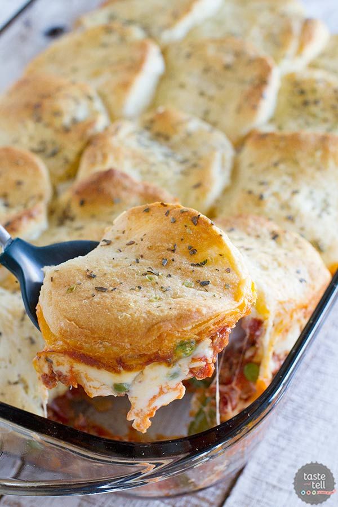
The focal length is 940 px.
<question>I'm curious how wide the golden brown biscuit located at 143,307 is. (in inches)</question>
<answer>3.3</answer>
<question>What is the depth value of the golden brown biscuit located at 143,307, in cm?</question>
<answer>33.3</answer>
